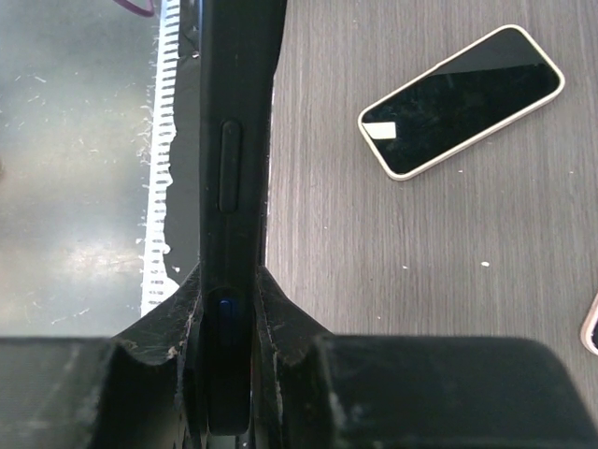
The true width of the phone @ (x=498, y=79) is 7.7cm.
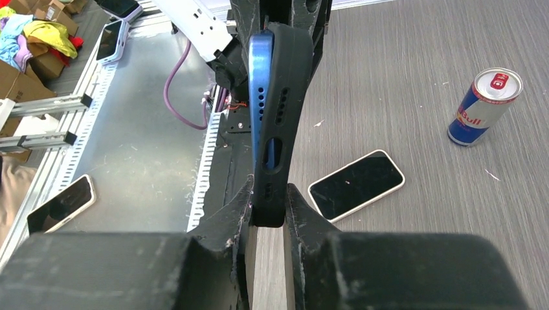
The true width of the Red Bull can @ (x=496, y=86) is 5.5cm.
